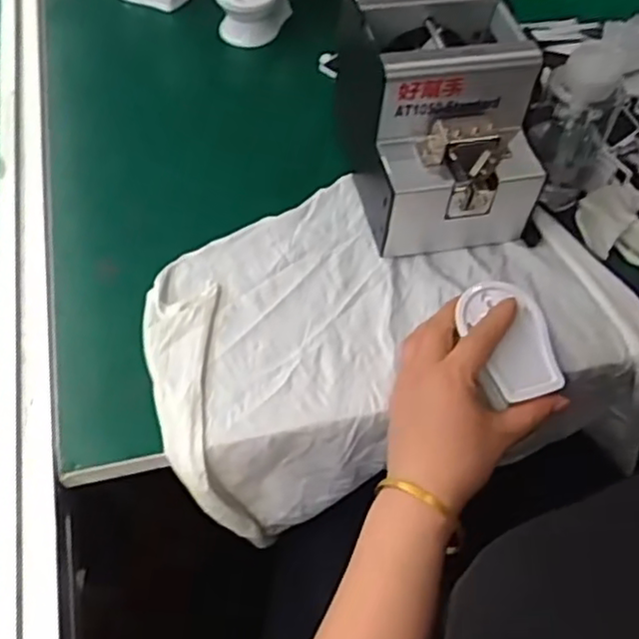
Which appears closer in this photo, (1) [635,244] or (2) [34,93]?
(1) [635,244]

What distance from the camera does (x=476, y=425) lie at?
0.439m

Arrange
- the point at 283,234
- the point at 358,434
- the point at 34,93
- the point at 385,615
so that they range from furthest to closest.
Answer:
1. the point at 34,93
2. the point at 283,234
3. the point at 358,434
4. the point at 385,615

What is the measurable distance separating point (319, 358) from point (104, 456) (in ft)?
0.544

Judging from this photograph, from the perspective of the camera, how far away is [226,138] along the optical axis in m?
0.801

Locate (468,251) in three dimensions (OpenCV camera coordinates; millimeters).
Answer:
(125, -57, 579)

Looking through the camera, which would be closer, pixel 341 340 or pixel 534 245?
pixel 341 340

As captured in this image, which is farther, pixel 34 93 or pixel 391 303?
pixel 34 93

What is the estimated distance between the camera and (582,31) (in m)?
0.715

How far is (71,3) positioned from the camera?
2.539 feet

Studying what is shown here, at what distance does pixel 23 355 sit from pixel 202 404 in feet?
0.476

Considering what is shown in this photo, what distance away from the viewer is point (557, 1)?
0.732 meters

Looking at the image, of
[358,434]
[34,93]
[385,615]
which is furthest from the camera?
[34,93]

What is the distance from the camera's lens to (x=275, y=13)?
717 mm

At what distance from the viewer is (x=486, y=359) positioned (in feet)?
1.499

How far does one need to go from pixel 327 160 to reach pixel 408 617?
0.565 metres

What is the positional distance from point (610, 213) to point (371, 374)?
259 millimetres

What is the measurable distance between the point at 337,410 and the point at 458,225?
7.23 inches

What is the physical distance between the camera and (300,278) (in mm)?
555

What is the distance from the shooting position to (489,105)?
0.531 m

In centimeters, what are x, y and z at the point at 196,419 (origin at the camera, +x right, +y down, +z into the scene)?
(-8.5, 6.9, 47.5)

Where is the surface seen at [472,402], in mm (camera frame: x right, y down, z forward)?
(98, 53, 445)

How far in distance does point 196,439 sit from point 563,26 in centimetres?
57.2
